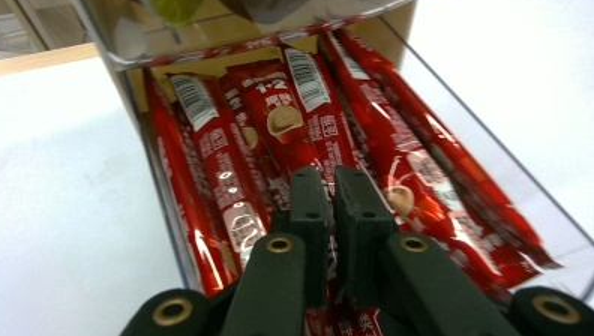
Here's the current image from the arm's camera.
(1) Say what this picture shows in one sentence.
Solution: A black gripper is positioned in front of a clear-sided container filled with slim red packets.
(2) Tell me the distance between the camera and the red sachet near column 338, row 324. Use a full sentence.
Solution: The distance between the lens and the red sachet near column 338, row 324 is 85mm.
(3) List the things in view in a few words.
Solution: Red packets, clear-sided container, black gripper, pale surface.
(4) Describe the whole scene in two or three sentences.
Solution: Several long, narrow red packets with white printing, some showing barcodes, sit side by side in a clear-sided container on a pale surface. A black two-fingered gripper reaches in from the bottom of the view, in front of the packets. Part of a clear upper compartment holding something greenish is visible at the top.
